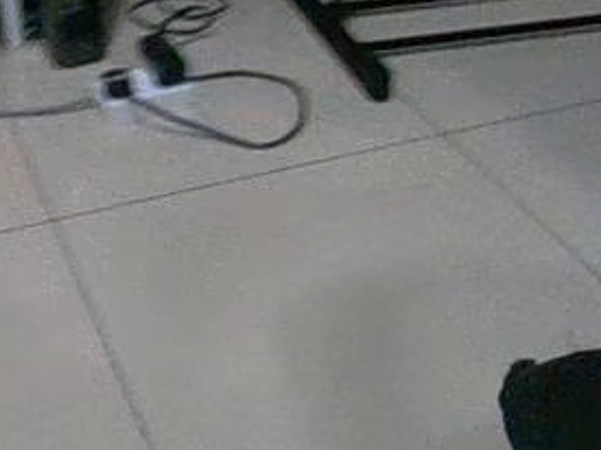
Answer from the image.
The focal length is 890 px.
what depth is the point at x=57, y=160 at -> I'd estimate 112.8 centimetres.
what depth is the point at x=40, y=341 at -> I'd estimate 89.1 centimetres.
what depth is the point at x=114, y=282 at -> I'd estimate 96.5 centimetres.
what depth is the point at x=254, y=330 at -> I'd estimate 92.9 centimetres.
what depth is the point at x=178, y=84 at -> I'd estimate 121.1 centimetres.
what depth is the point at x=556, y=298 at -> I'd estimate 99.8 centimetres.
